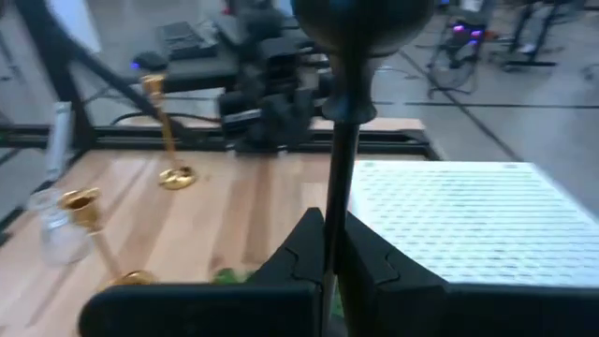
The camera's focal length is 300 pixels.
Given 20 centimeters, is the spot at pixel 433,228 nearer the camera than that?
no
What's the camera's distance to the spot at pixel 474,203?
around 29.7 centimeters
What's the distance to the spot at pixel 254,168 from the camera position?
around 61.0 centimeters
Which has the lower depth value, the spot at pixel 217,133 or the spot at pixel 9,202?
the spot at pixel 9,202
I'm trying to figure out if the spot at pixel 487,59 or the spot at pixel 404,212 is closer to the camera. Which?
the spot at pixel 404,212
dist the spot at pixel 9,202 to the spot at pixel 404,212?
around 62.3 centimeters
